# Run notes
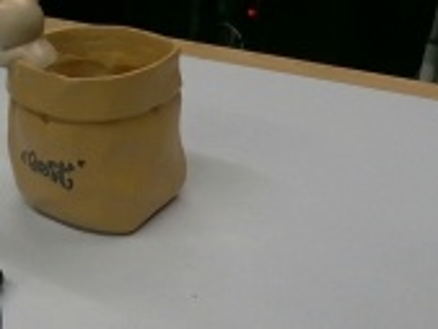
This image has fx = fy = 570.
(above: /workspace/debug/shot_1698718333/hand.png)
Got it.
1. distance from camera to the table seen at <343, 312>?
About 216 millimetres.
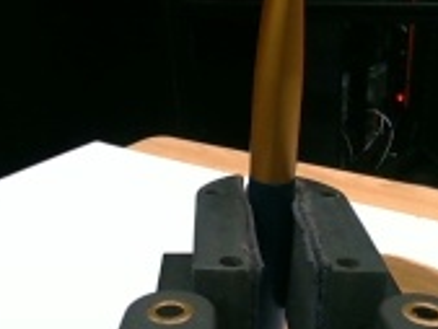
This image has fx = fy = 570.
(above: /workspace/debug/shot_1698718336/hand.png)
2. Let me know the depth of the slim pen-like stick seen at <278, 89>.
About 94 millimetres.
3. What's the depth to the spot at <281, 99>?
About 95 millimetres.
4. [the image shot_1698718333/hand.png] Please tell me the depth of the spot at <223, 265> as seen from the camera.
About 241 millimetres.
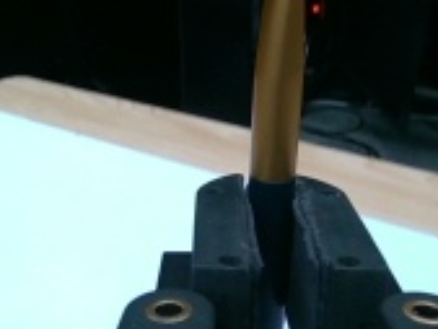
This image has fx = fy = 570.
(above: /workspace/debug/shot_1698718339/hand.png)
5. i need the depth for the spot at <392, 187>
About 388 millimetres.
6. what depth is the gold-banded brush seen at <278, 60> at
About 94 millimetres.
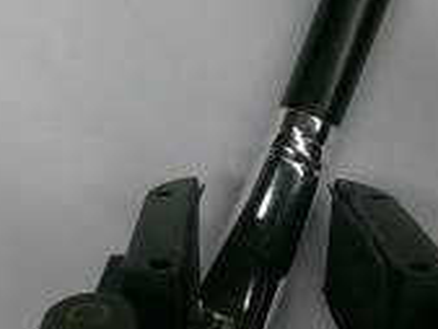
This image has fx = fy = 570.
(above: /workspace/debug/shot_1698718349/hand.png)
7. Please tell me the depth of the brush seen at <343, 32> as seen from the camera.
About 102 millimetres.
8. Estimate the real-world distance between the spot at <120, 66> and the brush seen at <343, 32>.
About 44 millimetres.
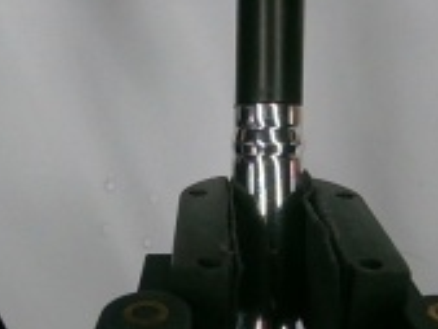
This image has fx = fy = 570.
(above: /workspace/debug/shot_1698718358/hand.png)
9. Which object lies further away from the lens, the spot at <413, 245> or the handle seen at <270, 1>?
The spot at <413, 245>.
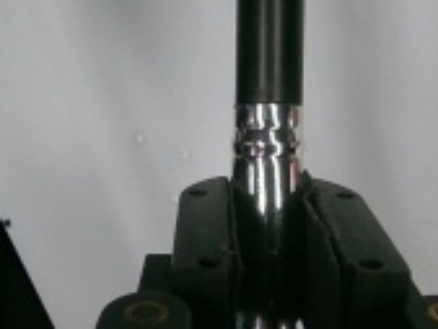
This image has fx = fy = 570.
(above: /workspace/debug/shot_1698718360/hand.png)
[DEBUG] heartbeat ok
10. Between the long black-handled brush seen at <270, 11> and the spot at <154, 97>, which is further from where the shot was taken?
The spot at <154, 97>.
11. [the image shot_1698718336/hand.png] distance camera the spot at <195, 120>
About 1647 millimetres.
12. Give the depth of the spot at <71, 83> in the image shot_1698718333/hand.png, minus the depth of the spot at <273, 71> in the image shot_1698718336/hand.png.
130 millimetres.
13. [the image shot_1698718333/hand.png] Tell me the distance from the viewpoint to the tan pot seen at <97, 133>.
About 233 millimetres.
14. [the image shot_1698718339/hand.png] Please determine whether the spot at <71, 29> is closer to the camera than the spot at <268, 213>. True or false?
False.
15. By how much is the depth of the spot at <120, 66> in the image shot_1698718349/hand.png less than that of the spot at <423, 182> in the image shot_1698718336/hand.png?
1801 millimetres.
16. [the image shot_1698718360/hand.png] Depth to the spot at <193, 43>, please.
About 180 millimetres.
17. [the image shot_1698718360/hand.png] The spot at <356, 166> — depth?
About 182 millimetres.
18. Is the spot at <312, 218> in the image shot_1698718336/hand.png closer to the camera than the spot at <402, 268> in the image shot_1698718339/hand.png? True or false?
True.
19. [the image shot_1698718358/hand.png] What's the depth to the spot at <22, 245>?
About 189 millimetres.
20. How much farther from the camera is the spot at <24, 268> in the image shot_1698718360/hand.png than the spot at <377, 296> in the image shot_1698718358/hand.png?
125 millimetres.
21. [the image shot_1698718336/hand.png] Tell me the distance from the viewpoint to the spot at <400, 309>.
About 71 millimetres.
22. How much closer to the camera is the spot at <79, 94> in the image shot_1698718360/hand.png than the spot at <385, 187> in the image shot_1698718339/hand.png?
205 millimetres.
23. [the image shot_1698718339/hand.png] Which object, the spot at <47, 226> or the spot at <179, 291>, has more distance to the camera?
The spot at <47, 226>.
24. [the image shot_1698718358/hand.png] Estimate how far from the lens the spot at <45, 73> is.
About 188 millimetres.
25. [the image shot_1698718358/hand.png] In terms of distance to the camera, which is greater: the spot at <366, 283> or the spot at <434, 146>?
The spot at <434, 146>.
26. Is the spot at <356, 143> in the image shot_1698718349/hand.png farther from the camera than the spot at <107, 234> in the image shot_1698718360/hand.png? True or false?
False.
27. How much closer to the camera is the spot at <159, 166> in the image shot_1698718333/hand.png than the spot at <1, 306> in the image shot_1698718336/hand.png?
116 millimetres.
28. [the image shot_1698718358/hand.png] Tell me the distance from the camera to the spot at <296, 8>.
About 83 millimetres.
